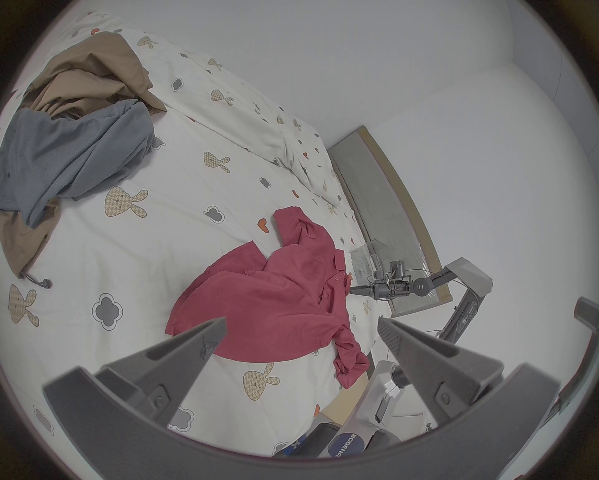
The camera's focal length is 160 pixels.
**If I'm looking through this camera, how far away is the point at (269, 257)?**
39.5 cm

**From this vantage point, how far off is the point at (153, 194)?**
23.3 cm

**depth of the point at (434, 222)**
94.4 cm

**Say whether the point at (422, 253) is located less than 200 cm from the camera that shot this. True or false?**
true

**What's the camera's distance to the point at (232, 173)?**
41.5 cm

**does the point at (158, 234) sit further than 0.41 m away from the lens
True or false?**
false

